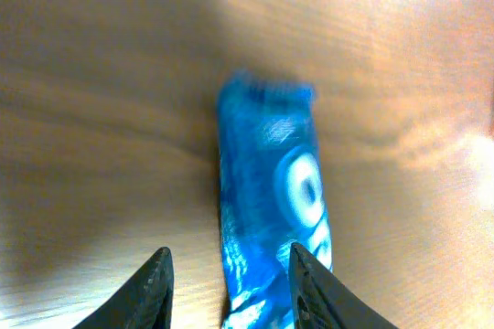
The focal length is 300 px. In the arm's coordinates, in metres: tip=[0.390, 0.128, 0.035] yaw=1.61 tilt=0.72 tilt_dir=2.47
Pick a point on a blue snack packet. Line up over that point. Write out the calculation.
Blue snack packet: pixel (273, 206)
Going straight down, the gripper lands at: (175, 248)
Gap right in the picture ≈ 0.040 m
Gap up in the picture ≈ 0.019 m
Picture right, in the arm's axes = (cos(yaw), sin(yaw)) = (cos(1.61), sin(1.61)) = (-0.039, 0.999)
Picture up, in the arm's axes = (-sin(yaw), cos(yaw)) = (-0.999, -0.039)
Move = gap right * picture right + gap up * picture up = 0.040 * (-0.039, 0.999) + 0.019 * (-0.999, -0.039) = (-0.021, 0.039) m
Target = tip + move = (0.390, 0.128) + (-0.021, 0.039) = (0.369, 0.167) m
Distance to move = sqrt((-0.021)^2 + 0.039^2) = 0.044 m
Lined up before moving (within 0.02 m)? 0.044 >= 0.02, so no
